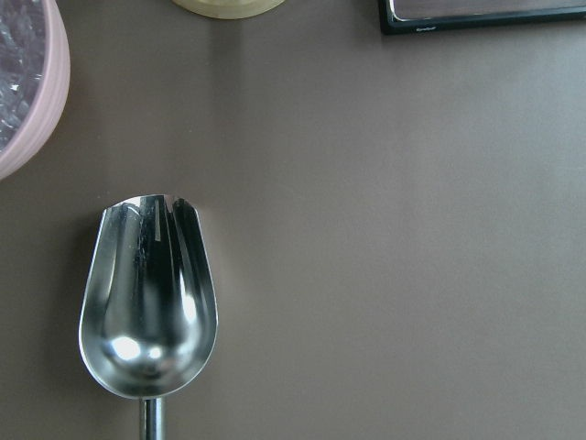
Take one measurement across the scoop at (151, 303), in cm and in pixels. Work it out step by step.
Real size ~ 14.9 cm
Opposite edges: (134, 397), (172, 196)
Apparent size = sqrt((172 - 134)**2 + (397 - 196)**2) = 205 px
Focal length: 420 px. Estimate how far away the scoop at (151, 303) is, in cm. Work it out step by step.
Depth = focal length * real size / apparent size = 420 * 14.9 / 205 = 30.5 cm
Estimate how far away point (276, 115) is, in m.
0.344
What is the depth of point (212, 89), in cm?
34.0
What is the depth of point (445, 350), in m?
0.356
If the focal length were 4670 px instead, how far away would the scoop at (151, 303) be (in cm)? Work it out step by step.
Depth = focal length * real size / apparent size = 4670 * 14.9 / 205 = 339.4 cm
